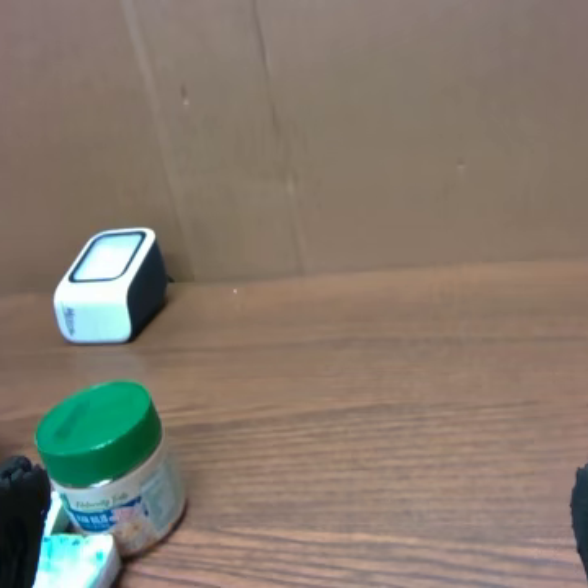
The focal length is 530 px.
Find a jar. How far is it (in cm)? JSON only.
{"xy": [102, 443], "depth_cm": 28.0}
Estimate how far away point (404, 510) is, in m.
0.315
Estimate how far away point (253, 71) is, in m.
0.568
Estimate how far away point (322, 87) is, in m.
0.562
